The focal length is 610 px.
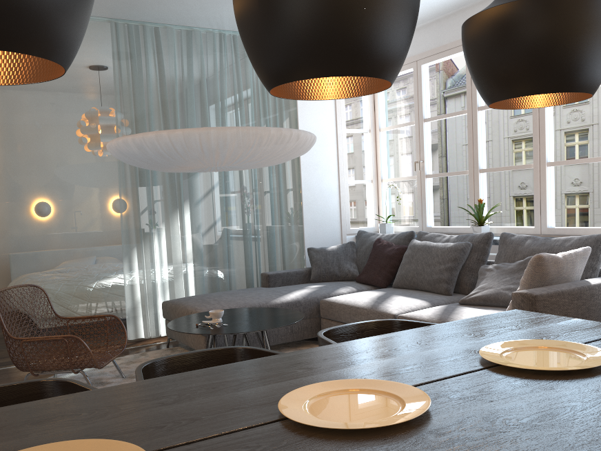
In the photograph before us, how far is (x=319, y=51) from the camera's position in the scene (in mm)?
1219

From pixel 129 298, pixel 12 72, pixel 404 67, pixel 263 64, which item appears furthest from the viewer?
pixel 404 67

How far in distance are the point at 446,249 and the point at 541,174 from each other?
3.18 ft

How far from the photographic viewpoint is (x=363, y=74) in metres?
1.26

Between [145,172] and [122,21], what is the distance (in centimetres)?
126

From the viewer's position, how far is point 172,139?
3.70 metres

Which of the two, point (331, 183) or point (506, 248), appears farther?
point (331, 183)

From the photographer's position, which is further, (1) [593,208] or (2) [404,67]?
(1) [593,208]

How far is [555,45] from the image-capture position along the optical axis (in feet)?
5.06

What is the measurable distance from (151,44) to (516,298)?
149 inches

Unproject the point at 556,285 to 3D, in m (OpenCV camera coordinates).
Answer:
(1.37, 0.32, 3.26)

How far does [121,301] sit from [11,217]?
1100mm

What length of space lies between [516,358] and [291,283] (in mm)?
3937

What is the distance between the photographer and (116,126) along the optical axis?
5199mm

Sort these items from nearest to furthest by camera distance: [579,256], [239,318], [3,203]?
[579,256] < [239,318] < [3,203]

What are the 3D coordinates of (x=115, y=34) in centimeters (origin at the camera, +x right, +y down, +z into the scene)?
(-155, -159, 520)

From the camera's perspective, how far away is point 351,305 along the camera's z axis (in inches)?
176

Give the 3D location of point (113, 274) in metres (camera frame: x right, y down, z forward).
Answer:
(-1.59, 0.41, 5.17)

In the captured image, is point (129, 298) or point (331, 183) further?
point (331, 183)

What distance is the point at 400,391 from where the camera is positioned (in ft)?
4.85

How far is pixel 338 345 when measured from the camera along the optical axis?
2050 mm

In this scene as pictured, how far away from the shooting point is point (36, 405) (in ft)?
5.09

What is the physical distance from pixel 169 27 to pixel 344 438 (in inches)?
192
